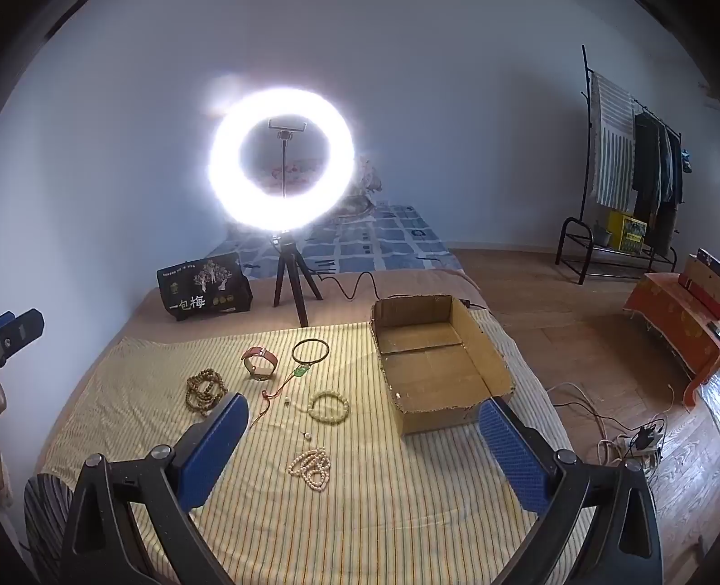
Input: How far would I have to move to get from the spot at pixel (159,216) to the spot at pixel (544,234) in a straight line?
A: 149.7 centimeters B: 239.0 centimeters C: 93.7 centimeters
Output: B
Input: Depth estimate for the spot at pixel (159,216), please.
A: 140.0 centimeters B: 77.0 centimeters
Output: B
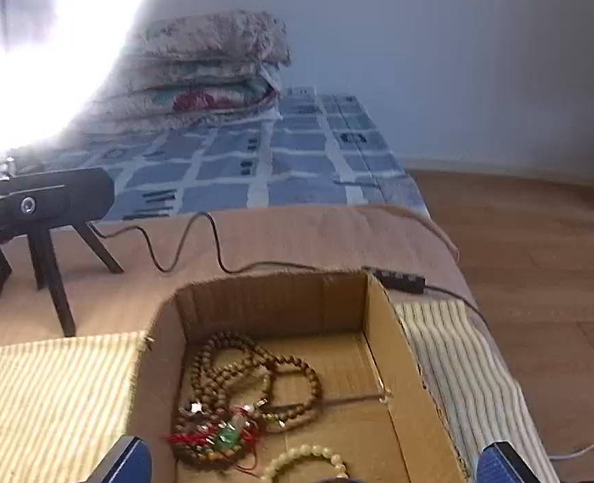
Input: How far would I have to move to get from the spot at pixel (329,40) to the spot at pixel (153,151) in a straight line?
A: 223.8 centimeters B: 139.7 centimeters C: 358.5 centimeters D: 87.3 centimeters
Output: D
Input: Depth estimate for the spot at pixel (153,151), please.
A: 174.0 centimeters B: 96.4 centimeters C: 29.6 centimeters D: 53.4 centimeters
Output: B
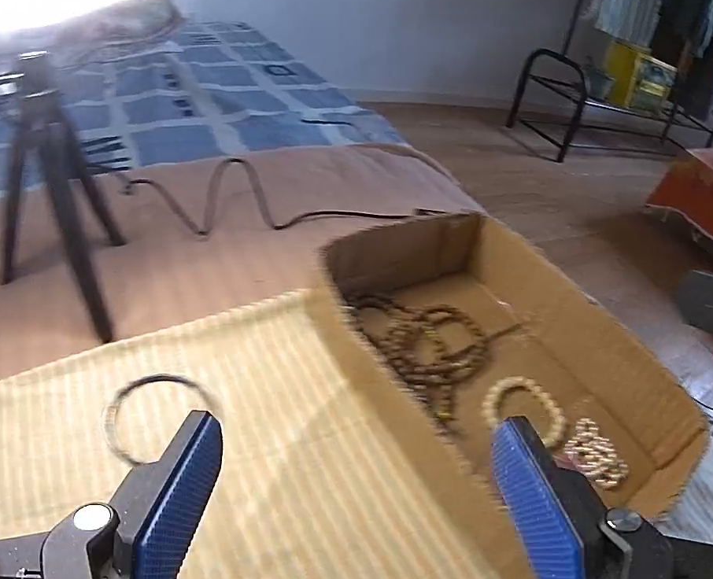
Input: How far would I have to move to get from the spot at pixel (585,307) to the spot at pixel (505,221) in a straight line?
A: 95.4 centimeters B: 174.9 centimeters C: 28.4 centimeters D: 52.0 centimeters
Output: A
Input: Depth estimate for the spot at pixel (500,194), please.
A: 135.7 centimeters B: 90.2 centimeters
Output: A
